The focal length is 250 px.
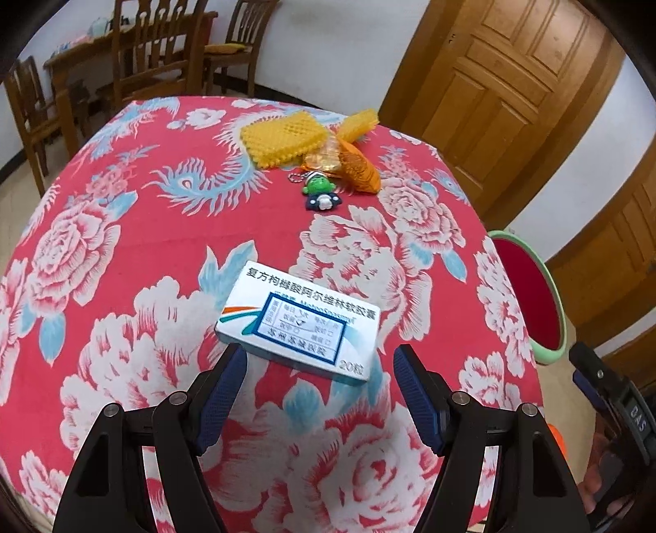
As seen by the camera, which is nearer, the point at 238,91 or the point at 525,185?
the point at 525,185

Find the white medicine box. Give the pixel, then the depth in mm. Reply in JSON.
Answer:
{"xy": [299, 324], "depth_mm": 139}

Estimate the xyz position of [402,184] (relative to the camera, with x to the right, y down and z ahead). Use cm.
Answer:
(10.0, -12.0, 29.0)

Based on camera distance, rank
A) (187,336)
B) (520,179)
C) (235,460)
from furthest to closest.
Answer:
(520,179) > (187,336) > (235,460)

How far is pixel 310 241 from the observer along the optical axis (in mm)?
199

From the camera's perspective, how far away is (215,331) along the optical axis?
0.451ft

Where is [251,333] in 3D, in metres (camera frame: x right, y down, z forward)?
(-0.037, 0.028, 0.130)

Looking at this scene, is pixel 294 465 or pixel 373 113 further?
pixel 373 113

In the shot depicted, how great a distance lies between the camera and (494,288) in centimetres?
23.9

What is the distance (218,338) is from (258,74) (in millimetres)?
2055

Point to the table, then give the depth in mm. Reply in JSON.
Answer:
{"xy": [122, 254], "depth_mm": 147}

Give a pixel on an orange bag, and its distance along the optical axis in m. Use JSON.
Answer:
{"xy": [357, 164], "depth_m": 0.218}

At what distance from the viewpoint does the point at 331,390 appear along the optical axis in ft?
0.47

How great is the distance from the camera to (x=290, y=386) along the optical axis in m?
0.14

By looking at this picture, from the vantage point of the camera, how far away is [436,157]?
0.39 metres

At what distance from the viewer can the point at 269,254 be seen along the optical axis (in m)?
0.18

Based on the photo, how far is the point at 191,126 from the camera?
253 millimetres

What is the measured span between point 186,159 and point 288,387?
0.24m

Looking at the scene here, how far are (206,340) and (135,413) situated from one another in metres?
0.08

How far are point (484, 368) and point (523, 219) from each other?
139.1 cm
